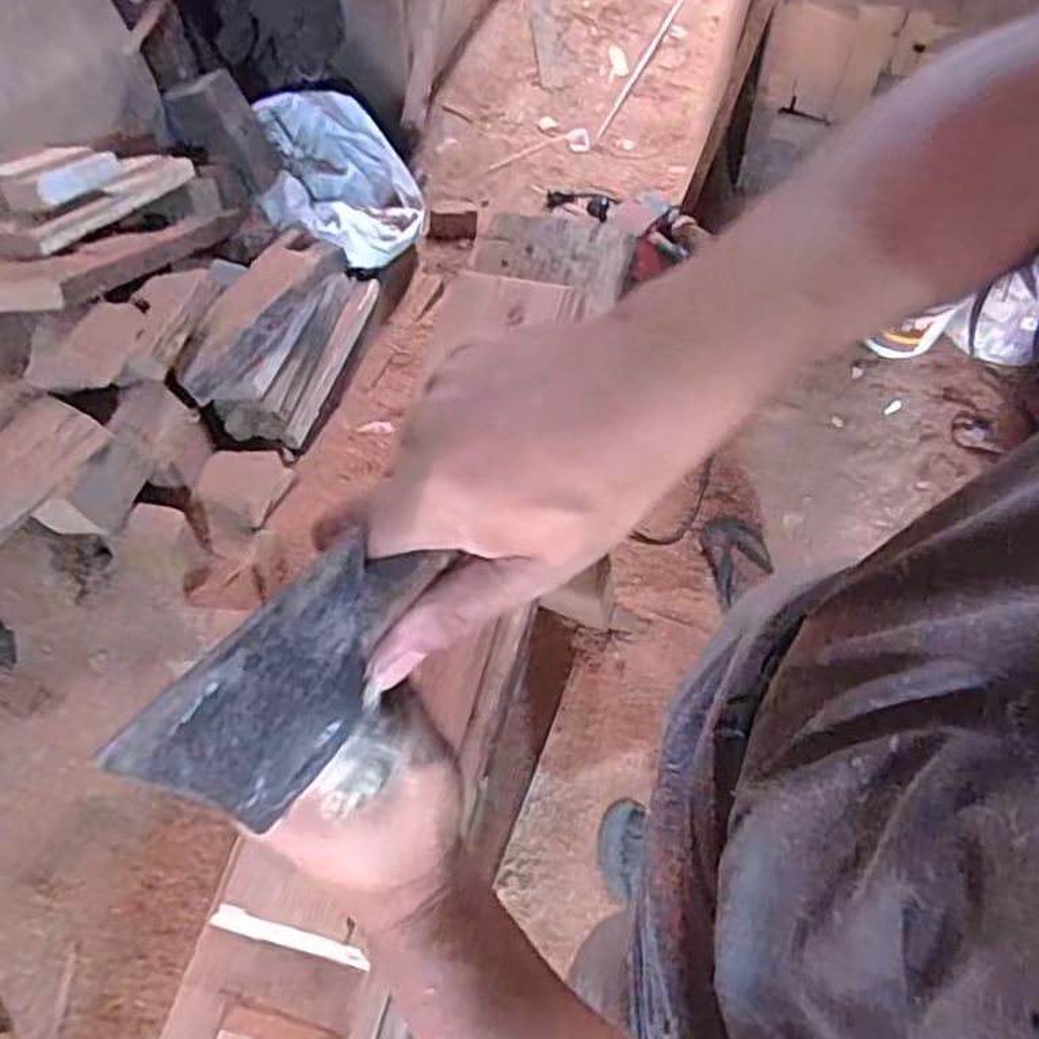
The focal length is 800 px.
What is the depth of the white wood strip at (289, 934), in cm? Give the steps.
Opposite edges: (213, 913), (369, 965)
Actual size ≈ 8.9 cm
Apparent size = √((369 - 213)² + (965 - 913)²) = 164 px
Distance = focal length × actual size / apparent size = 800 × 8.9 / 164 = 43.4 cm
